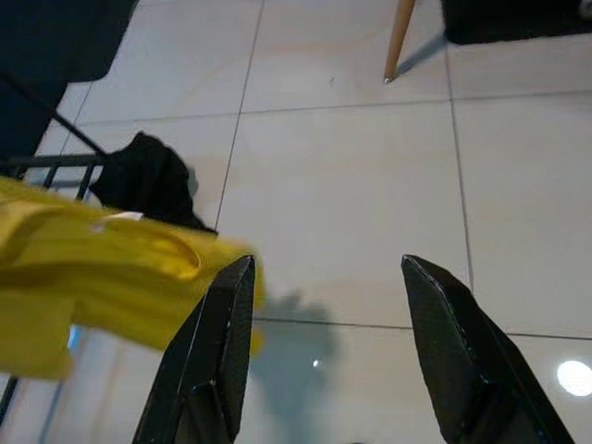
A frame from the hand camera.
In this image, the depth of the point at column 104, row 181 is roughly 888 millimeters.
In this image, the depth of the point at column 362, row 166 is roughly 889 millimeters.
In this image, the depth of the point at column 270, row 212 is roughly 889 millimeters.
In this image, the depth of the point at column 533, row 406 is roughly 65 millimeters.
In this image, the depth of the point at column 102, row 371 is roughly 844 millimeters.
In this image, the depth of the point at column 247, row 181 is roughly 939 millimeters.
